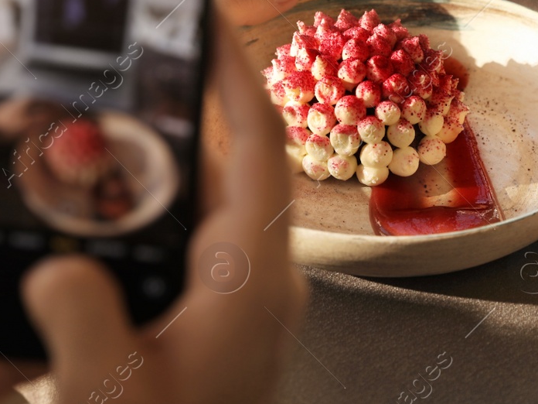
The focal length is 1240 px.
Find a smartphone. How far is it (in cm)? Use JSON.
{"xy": [77, 76], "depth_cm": 30.0}
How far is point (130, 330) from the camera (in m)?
0.306
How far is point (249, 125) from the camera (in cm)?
30.1
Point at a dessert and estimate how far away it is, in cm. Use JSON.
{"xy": [364, 98], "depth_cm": 53.8}
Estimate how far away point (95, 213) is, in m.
0.308
